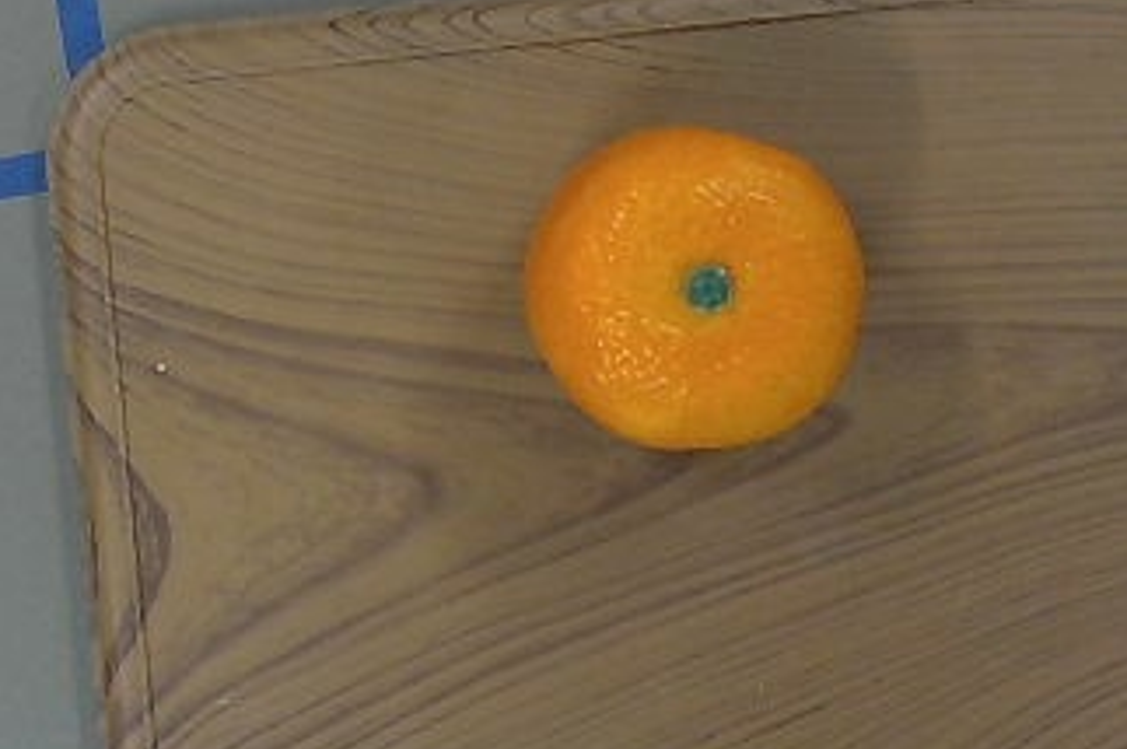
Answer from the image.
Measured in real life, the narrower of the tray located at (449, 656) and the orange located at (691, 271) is the orange.
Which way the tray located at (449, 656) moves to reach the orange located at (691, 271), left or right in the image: right.
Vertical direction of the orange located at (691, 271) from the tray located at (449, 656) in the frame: up
